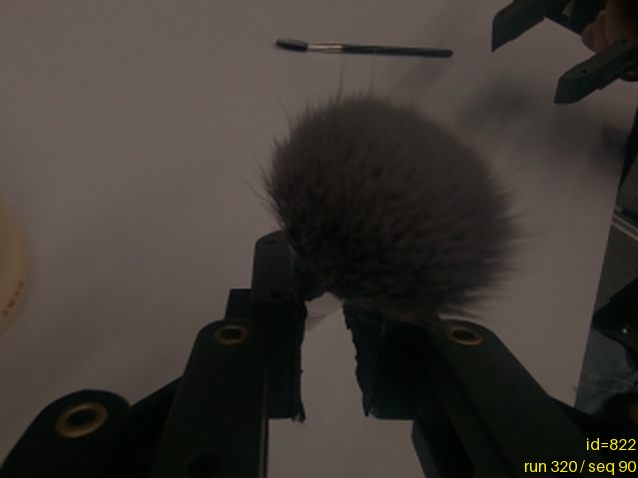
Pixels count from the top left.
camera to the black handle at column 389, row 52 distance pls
0.389 metres
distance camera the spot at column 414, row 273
0.070 metres
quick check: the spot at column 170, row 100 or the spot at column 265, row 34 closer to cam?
The spot at column 170, row 100
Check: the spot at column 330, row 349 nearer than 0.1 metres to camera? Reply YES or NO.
NO
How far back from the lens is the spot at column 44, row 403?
0.188 metres
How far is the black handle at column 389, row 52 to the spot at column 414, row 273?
0.365 metres
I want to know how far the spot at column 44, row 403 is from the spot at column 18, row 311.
0.048 metres
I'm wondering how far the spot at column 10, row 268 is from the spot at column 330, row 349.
0.163 metres
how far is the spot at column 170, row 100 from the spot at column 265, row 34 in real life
0.113 metres
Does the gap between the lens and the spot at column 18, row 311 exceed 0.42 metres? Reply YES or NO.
NO
